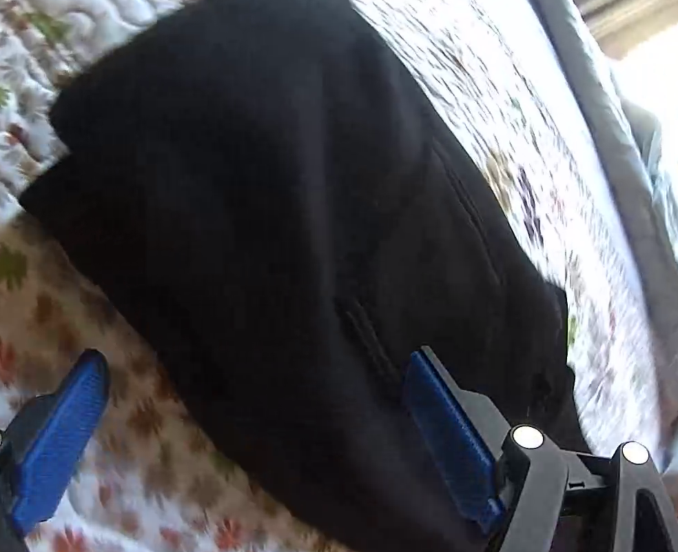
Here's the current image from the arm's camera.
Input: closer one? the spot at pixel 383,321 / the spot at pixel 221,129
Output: the spot at pixel 221,129
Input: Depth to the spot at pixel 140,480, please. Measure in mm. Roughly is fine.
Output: 115 mm
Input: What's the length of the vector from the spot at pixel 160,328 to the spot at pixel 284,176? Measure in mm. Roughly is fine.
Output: 60 mm
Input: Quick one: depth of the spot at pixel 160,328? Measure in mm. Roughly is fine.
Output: 121 mm
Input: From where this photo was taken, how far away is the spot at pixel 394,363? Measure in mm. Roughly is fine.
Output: 157 mm
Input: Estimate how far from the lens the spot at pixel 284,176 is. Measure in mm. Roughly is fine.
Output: 119 mm
